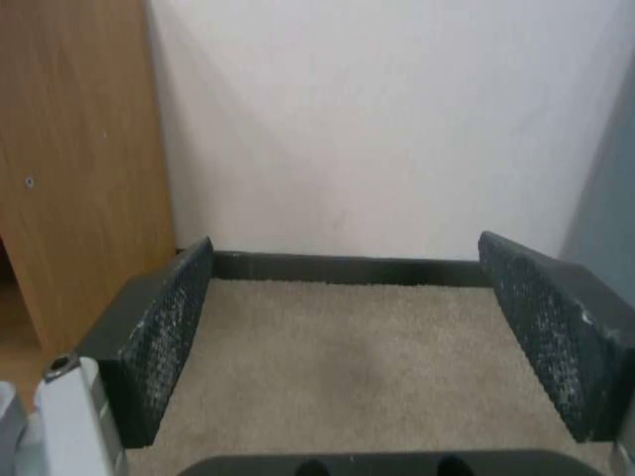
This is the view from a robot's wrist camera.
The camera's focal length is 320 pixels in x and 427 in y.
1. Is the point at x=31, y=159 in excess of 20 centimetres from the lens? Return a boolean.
true
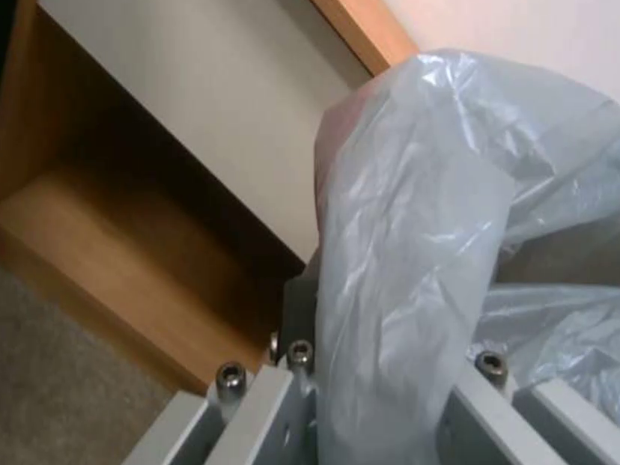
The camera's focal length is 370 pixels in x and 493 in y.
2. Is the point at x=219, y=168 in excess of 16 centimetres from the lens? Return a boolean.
true
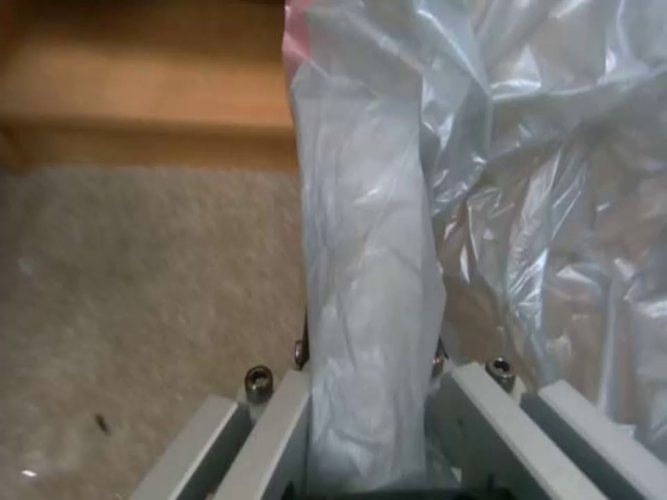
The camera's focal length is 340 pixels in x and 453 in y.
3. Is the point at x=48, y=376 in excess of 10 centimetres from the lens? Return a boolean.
true
